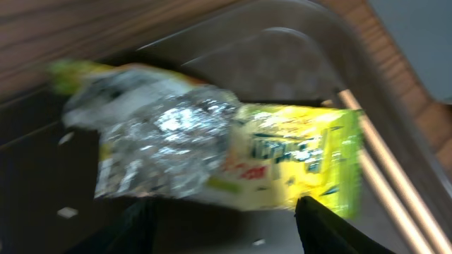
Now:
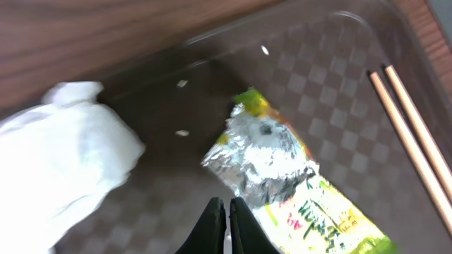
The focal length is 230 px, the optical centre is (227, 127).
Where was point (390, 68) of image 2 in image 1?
[345, 92]
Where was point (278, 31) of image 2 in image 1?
[202, 54]
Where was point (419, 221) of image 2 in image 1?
out of view
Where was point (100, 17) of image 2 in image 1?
out of view
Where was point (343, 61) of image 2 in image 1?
[288, 88]
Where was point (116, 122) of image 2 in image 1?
out of view
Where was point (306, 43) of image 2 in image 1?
[240, 67]
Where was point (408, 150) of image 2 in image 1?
[379, 193]
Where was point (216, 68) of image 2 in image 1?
hidden
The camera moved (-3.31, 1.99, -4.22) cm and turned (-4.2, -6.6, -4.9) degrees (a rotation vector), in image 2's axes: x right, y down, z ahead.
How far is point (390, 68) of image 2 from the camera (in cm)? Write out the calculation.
Match in image 1: (345, 92)
Lens distortion: small
Without the rotation = (345, 92) rotated by (4.2, 6.6, 4.9) degrees = (386, 84)
Shift in y = 84 - 68 = 16 px
Pixels from centre = 84 - 127 = -43 px
Depth = (focal length × move down - pixels from centre × move ahead) / shift = (230 × 1.99 - (-43) × (-4.22)) / 16 = (457.7 - 181.46) / 16 = 276.24 / 16 = 17.3 cm
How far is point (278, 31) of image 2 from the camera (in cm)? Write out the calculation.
Match in image 1: (202, 54)
Lens distortion: small
Without the rotation = (202, 54) rotated by (4.2, 6.6, 4.9) degrees = (235, 35)
Shift in x = 235 - 278 = -43 px
Pixels from centre = 235 - 227 = 8 px
Depth = (focal length × move right - pixels from centre × move ahead) / shift = (230 × (-3.31) - 8 × (-4.22)) / (-43) = (-761.3 - (-33.76)) / (-43) = -727.54 / (-43) = 16.9 cm
